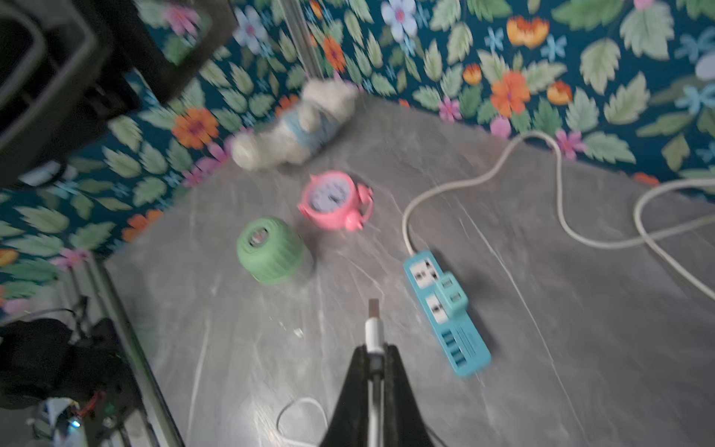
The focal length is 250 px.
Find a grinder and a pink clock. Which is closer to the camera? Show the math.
Grinder: pixel (269, 250), depth ≈ 36.4 cm
Pink clock: pixel (333, 199), depth ≈ 49.9 cm
Compare the depths: 36.4 < 49.9
Closer: grinder
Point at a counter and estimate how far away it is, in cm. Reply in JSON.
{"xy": [542, 348], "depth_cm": 32.8}
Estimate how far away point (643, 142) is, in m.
0.379
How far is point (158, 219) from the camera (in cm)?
65.0
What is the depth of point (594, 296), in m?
0.348
